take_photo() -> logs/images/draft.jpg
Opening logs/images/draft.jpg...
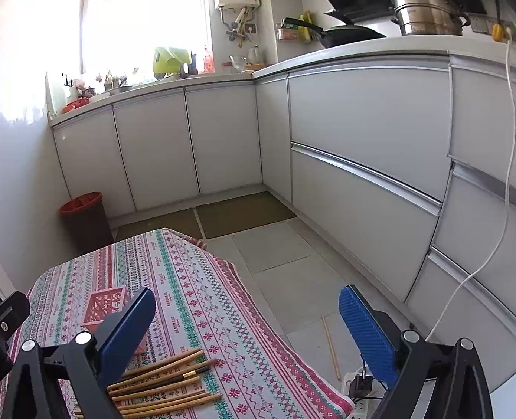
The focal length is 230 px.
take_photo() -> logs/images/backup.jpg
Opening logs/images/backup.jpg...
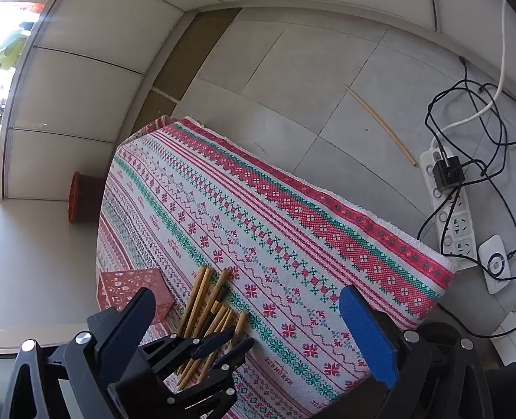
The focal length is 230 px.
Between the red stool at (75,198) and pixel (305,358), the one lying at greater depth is the red stool at (75,198).
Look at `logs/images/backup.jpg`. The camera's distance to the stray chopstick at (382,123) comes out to 391 mm.
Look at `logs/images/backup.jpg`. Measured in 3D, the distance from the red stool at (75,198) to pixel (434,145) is 1253 mm.
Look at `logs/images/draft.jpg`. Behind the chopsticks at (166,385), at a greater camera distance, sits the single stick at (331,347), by 299 mm.
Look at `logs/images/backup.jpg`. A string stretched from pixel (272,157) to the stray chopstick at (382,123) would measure 270 mm.
